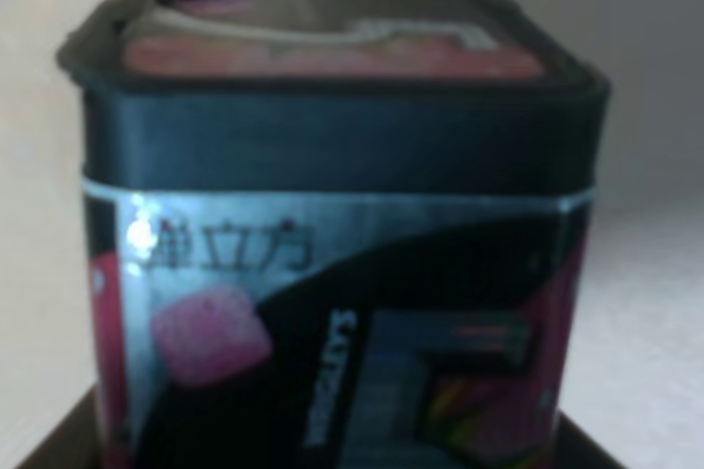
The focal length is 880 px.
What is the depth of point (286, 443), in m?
0.077
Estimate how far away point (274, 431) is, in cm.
7.6
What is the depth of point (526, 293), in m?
0.071
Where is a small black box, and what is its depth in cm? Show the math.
Location: (335, 296)
Edges: (90, 268), (580, 268)
Size in the image = 580 − 90 = 490 px
True size ≈ 4.0 cm
Depth = focal length × true size / size in the image = 880 × 4.0 / 490 = 7.2 cm
